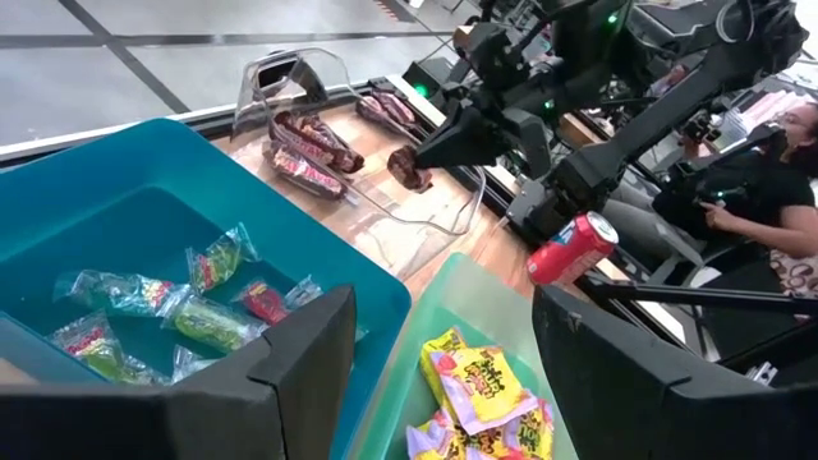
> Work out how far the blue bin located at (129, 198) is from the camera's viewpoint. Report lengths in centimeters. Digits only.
33.8
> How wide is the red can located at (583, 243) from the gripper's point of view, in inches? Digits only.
2.4
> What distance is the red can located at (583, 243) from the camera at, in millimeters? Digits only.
545
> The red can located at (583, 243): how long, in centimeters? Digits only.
12.7
